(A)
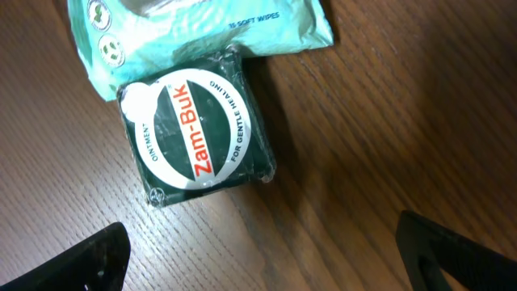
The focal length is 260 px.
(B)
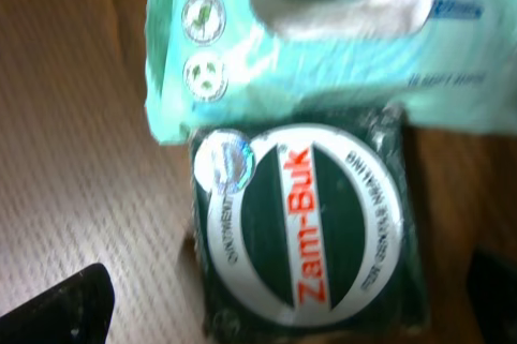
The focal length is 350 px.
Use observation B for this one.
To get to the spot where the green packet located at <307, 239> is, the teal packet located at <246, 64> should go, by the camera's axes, 1.6 cm to the right, 4.8 cm down and 0.6 cm forward.
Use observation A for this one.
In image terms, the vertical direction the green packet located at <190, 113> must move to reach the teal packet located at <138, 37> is up.
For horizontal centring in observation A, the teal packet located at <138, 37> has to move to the right.
